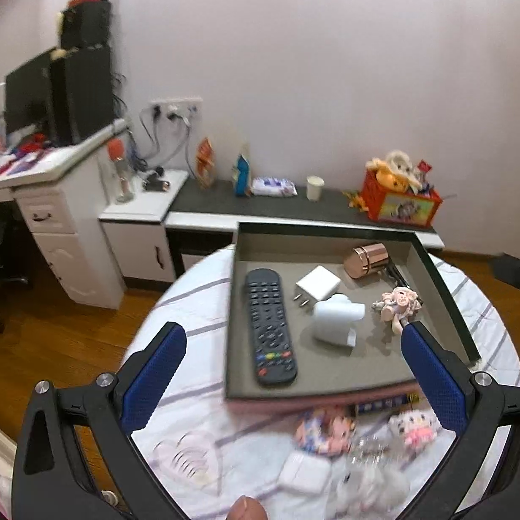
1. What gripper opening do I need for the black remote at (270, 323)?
approx. 4.4 cm
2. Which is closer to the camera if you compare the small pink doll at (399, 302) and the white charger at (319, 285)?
the small pink doll
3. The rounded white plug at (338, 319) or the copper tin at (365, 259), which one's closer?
the rounded white plug
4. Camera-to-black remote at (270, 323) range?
approx. 28.7 cm
